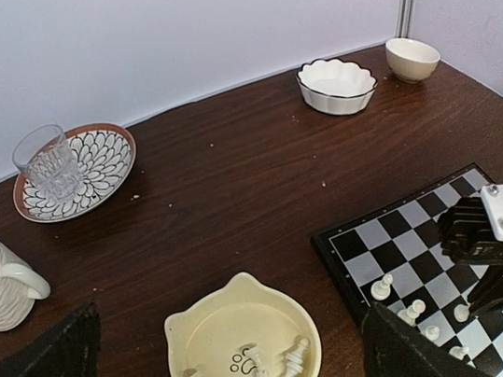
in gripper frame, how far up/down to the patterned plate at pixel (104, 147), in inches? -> Go 3.6 inches down.
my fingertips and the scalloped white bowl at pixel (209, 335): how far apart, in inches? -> roughly 8.0 inches
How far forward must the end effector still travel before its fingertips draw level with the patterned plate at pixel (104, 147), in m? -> 0.386 meters more.
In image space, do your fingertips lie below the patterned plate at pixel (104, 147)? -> Yes.
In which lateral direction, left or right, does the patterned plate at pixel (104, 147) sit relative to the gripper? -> From what I can see, left.
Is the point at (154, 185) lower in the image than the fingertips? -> No.
